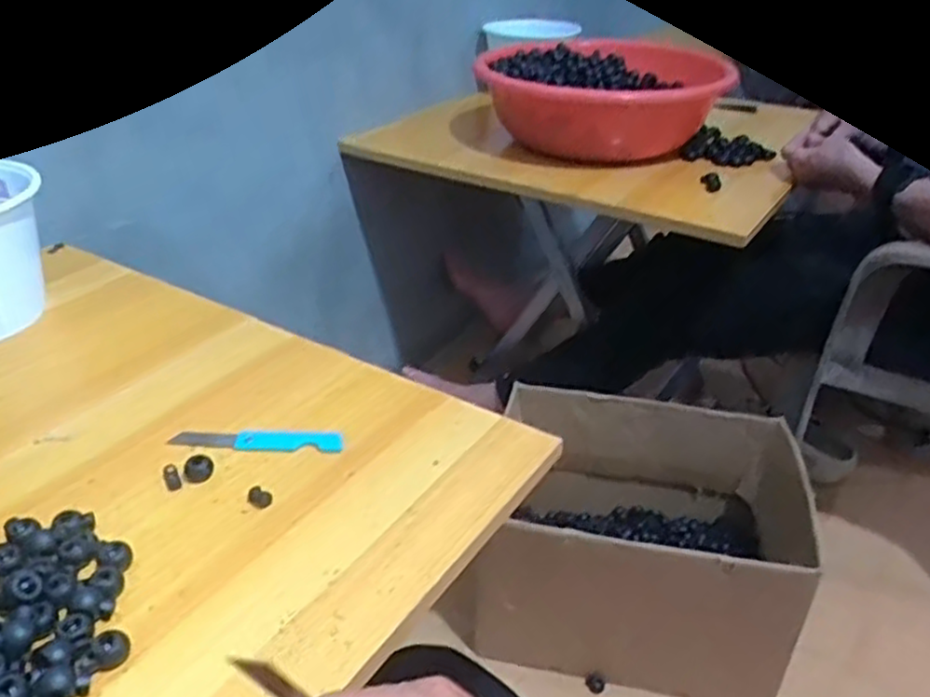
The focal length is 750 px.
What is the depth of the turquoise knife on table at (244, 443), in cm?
51.2
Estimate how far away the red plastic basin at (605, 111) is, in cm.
109.3
